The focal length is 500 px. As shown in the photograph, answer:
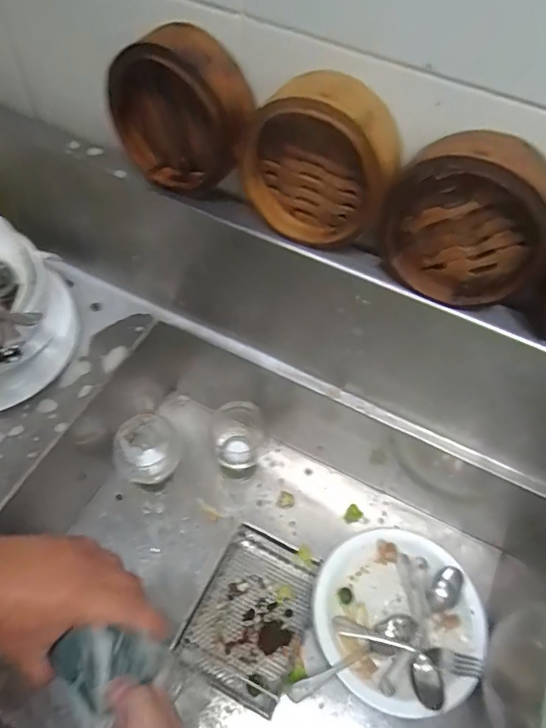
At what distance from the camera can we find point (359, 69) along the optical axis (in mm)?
441

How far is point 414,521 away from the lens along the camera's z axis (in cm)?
81.4

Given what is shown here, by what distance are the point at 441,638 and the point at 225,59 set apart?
757 mm

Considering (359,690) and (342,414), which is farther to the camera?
(342,414)

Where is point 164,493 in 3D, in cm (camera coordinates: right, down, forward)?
(-17.4, 20.8, 81.1)

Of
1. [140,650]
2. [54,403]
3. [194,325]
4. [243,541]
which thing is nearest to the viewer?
[140,650]

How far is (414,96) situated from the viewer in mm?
431

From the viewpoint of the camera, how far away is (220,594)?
0.785 m

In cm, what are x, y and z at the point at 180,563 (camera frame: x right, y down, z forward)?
(-13.8, 29.7, 75.2)

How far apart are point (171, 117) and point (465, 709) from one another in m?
0.785

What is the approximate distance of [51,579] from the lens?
1.318 feet

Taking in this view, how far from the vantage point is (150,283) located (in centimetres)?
81.7

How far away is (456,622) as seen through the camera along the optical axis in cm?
70.9

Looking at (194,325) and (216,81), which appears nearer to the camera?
(216,81)

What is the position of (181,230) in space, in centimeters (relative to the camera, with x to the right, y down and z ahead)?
(-13.9, -20.4, 76.9)

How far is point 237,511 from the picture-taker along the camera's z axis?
0.805 meters

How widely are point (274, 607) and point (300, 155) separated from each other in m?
0.646

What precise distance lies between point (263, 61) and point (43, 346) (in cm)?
42.4

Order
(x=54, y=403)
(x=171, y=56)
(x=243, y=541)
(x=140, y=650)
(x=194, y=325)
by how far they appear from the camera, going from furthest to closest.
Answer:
1. (x=243, y=541)
2. (x=194, y=325)
3. (x=54, y=403)
4. (x=171, y=56)
5. (x=140, y=650)

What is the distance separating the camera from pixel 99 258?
82.2 centimetres

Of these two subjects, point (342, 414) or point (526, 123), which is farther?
point (342, 414)

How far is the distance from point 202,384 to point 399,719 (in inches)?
22.70

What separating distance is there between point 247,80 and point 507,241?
0.972ft
